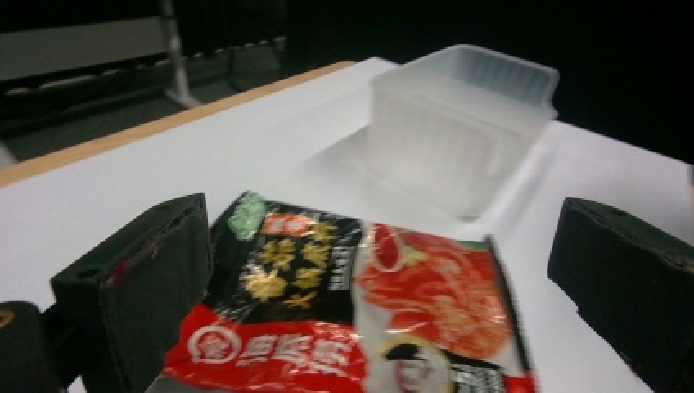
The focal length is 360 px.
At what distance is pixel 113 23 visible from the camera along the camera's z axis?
1.451 metres

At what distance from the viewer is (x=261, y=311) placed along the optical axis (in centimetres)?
21.0

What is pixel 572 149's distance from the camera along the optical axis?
466mm

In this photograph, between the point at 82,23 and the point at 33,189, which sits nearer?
the point at 33,189

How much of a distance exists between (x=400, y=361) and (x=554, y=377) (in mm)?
115

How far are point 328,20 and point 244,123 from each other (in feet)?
4.295

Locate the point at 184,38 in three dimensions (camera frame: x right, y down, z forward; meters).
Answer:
(-1.024, -0.995, 2.215)

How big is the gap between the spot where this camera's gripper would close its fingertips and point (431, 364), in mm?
103

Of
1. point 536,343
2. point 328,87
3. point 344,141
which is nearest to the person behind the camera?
point 536,343

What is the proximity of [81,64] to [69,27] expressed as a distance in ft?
0.470

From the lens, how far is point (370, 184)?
35.7 cm

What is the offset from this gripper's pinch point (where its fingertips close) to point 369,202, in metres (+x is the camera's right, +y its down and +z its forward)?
(0.011, -0.003, 0.220)

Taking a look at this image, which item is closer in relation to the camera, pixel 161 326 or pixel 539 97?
pixel 161 326

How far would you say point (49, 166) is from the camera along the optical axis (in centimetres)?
34.0

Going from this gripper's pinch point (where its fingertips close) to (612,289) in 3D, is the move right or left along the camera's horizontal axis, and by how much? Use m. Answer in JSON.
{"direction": "right", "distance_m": 0.045}

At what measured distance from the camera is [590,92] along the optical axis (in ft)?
1.917

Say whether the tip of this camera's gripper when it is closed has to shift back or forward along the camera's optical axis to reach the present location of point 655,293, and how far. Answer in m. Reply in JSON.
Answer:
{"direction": "back", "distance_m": 0.050}

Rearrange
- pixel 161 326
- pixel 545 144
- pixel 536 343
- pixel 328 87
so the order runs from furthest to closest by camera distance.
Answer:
pixel 328 87 > pixel 545 144 > pixel 536 343 > pixel 161 326

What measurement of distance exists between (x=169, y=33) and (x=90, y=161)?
1.555 metres

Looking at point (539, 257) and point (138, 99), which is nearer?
point (539, 257)

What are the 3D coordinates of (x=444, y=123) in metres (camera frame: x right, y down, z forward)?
(0.078, -0.059, 0.286)

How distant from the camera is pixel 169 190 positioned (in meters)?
0.316

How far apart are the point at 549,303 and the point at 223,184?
290 millimetres

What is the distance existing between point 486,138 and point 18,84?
231.1 centimetres

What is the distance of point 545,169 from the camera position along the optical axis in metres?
0.418

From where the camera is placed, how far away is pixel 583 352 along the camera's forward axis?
23.6 cm

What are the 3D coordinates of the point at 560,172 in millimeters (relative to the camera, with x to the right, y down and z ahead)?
(251, -29, 416)
